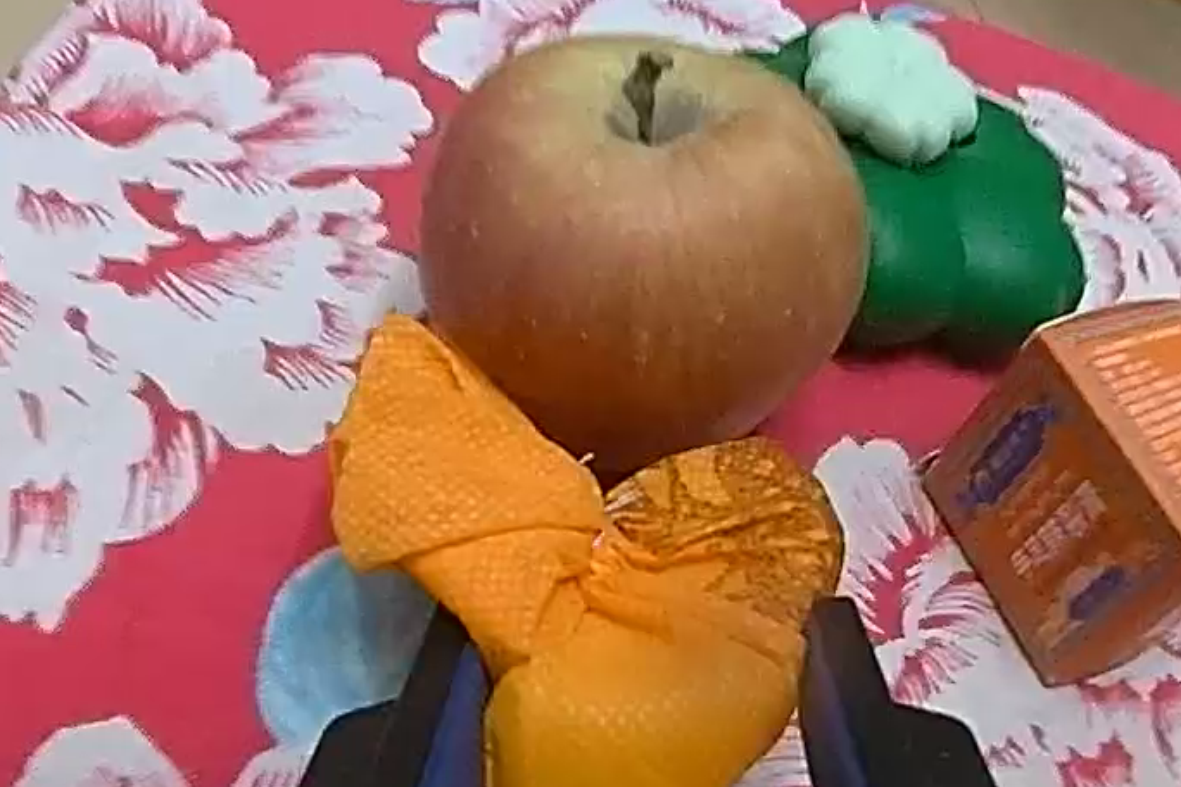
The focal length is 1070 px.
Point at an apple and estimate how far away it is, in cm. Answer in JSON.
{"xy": [639, 218], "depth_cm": 13.6}
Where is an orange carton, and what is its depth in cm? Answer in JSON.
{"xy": [1119, 466], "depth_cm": 15.2}
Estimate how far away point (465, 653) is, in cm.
10.5
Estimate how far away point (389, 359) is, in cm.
12.4
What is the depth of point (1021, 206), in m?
0.22
